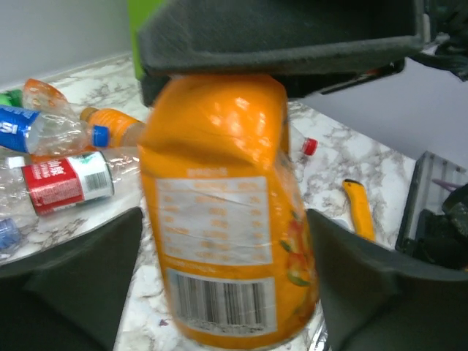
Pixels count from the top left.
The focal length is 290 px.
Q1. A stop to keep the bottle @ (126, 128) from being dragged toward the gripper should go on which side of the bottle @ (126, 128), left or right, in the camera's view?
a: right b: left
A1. a

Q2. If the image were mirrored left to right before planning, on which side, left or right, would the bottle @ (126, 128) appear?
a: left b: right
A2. b

